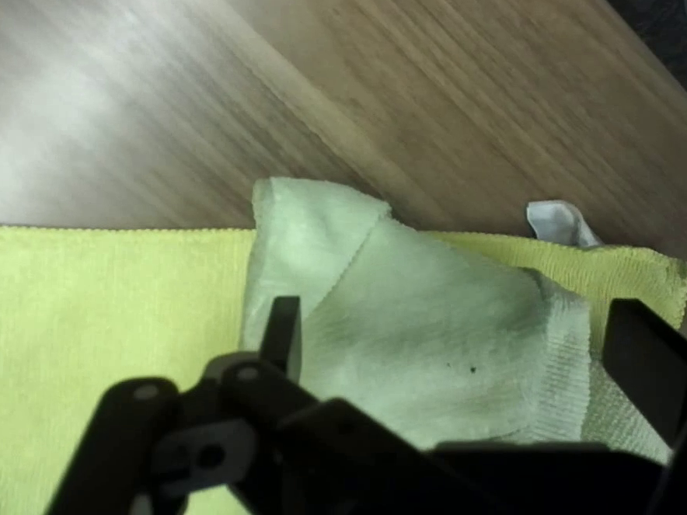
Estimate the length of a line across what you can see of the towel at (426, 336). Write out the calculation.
Actual span: about 12.4 cm
Opposite edges: (250, 256), (586, 409)
Span in pixels = sqrt((586 - 250)^2 + (409 - 256)^2) = 369 px
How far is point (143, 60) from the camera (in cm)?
20.0
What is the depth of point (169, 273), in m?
0.20
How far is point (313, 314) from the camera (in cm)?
17.8
